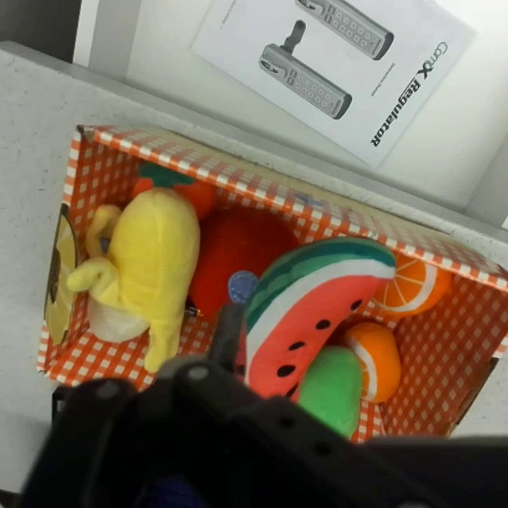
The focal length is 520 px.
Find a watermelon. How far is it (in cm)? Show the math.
Pixel: (326, 277)
Edges: (263, 273), (333, 329)
Size in pixels = √((333 - 263)² + (329 - 273)²) = 90 px
Physical size ≈ 4.8 cm
Distance = focal length · physical size / size in pixels = 520 · 4.8 / 90 = 27.7 cm
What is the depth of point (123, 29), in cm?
46.4
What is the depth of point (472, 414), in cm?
44.5
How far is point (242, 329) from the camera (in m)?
0.14
